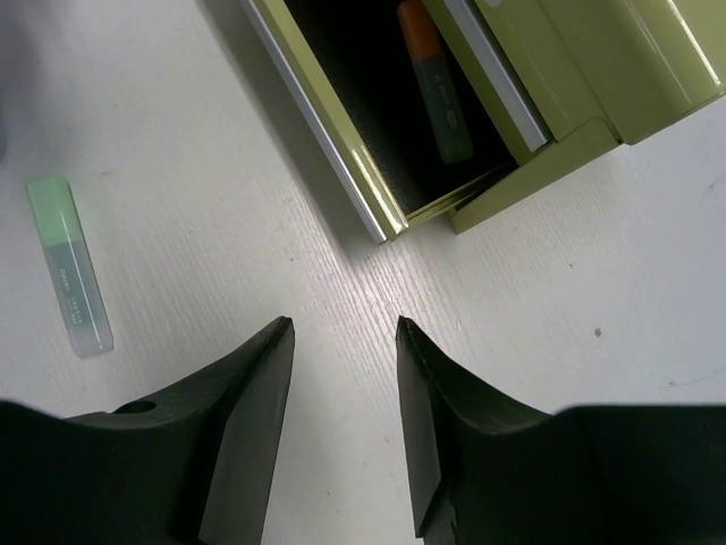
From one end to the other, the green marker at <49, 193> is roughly 5 inches.
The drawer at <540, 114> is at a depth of 8 inches.
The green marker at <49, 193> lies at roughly 11 inches from the camera.
